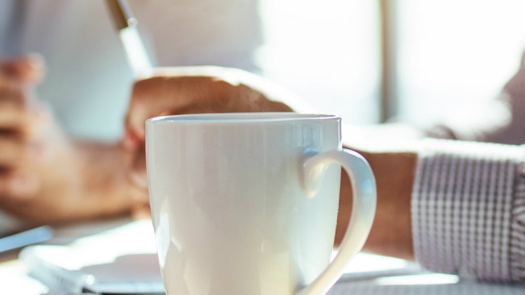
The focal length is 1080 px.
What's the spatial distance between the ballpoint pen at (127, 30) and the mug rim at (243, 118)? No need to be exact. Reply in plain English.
The ballpoint pen at (127, 30) and the mug rim at (243, 118) are 23 centimeters apart.
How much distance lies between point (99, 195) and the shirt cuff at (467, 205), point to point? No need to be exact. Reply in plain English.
The direct distance between point (99, 195) and the shirt cuff at (467, 205) works out to 36 centimeters.
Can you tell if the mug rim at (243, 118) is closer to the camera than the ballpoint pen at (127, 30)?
Yes
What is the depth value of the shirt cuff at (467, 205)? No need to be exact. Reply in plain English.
From the lens, the shirt cuff at (467, 205) is about 59 centimeters away.
